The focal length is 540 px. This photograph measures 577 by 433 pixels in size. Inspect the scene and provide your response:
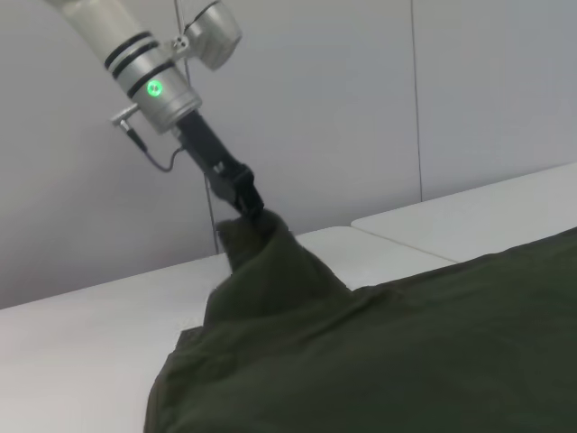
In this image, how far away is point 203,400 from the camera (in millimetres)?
436

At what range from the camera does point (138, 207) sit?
2.754 feet

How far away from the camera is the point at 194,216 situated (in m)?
0.88

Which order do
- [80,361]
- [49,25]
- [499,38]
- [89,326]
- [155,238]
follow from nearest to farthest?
[80,361]
[89,326]
[49,25]
[155,238]
[499,38]

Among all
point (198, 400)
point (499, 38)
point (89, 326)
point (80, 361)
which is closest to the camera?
point (198, 400)

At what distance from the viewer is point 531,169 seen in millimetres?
1097

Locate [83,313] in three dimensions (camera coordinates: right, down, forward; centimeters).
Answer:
(-25.4, 11.5, 66.2)

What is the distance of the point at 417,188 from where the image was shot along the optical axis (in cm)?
101.4

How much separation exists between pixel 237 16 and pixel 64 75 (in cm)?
26.4

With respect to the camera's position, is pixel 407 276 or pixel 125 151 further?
pixel 125 151

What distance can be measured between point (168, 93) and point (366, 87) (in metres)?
0.47

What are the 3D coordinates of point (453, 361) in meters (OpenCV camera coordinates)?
(0.130, 0.117, 0.450)

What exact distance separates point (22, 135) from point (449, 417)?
658 mm

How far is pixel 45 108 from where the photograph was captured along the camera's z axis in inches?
30.04

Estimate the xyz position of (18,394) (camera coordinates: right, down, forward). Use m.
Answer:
(-0.245, 0.157, 0.490)

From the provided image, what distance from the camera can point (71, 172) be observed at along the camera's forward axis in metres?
0.79

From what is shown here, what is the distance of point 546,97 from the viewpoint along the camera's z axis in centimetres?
106.6

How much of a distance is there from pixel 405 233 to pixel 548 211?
0.22m

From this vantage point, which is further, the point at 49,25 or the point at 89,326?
the point at 49,25

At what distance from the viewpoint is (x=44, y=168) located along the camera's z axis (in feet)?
2.55

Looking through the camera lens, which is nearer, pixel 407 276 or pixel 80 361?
pixel 80 361

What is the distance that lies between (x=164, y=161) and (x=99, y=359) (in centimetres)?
37.9
